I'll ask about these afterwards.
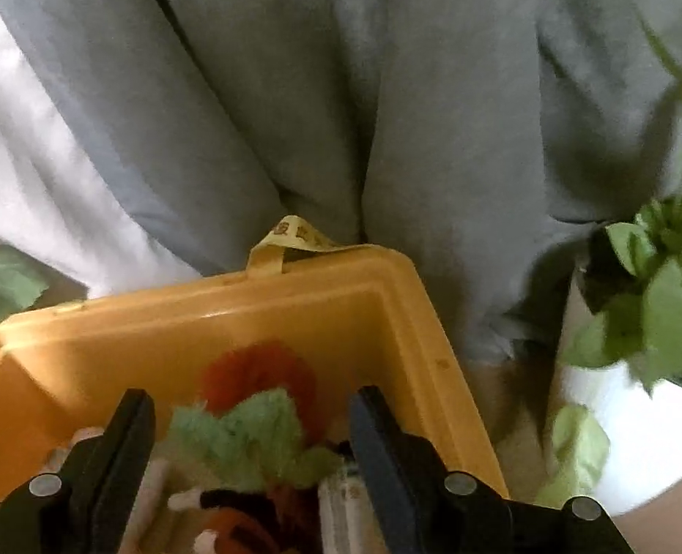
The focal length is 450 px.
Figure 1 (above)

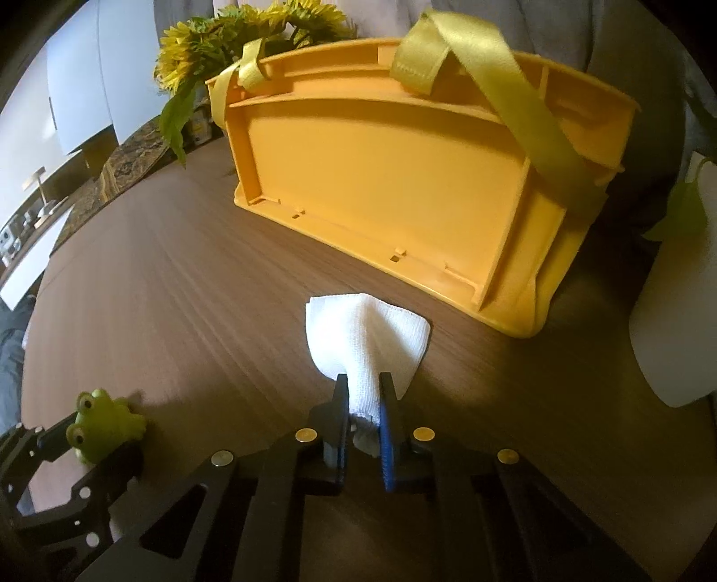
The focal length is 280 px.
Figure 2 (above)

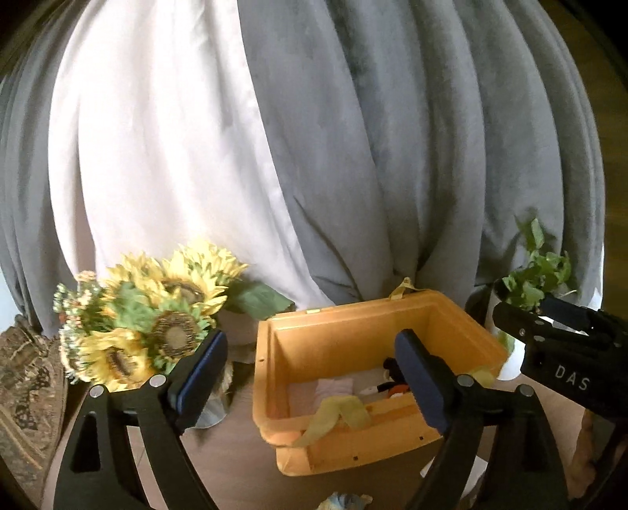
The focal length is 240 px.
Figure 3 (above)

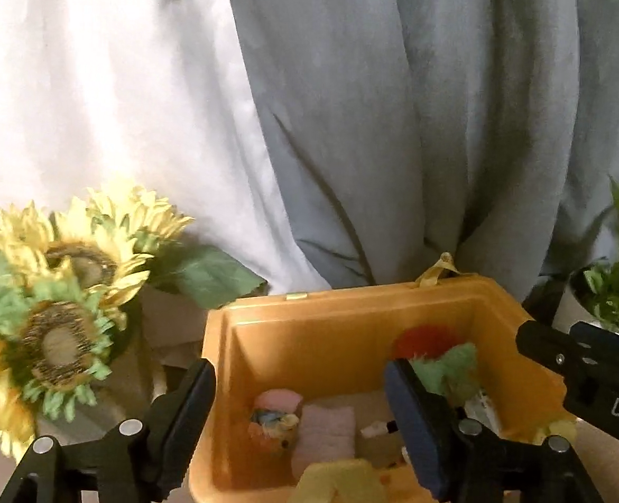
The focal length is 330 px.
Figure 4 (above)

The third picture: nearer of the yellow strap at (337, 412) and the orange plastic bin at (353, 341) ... The yellow strap.
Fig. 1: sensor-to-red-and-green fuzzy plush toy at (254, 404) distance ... 20.1 centimeters.
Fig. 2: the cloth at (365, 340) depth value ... 13.1 centimeters.
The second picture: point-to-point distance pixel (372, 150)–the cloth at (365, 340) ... 9.9 centimeters.
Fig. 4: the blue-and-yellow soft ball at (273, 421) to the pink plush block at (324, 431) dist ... 4.7 centimeters.
